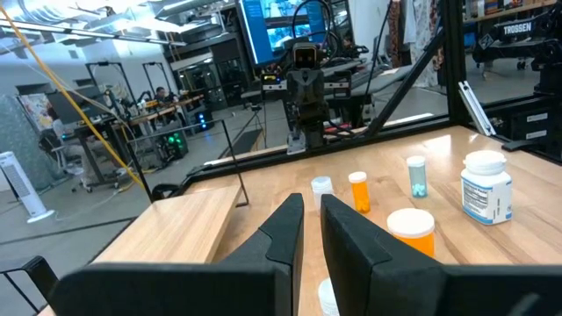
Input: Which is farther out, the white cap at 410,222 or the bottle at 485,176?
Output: the bottle
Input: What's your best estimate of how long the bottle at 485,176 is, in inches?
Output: roughly 3.6 inches
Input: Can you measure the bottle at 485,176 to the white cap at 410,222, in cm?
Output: roughly 13.3 centimetres
